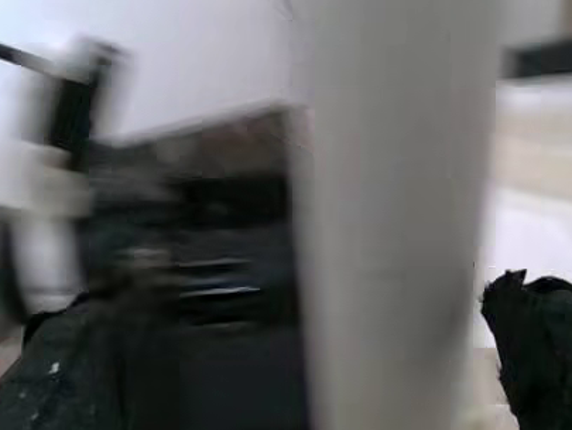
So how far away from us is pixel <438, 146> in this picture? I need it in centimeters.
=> 8.5 centimeters
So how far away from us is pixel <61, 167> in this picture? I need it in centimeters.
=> 19.1 centimeters
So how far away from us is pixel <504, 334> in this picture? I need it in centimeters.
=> 9.1 centimeters
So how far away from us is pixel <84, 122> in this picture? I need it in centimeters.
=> 18.9 centimeters
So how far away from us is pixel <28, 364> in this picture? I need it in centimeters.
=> 7.1 centimeters
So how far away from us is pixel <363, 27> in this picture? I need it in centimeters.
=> 7.7 centimeters
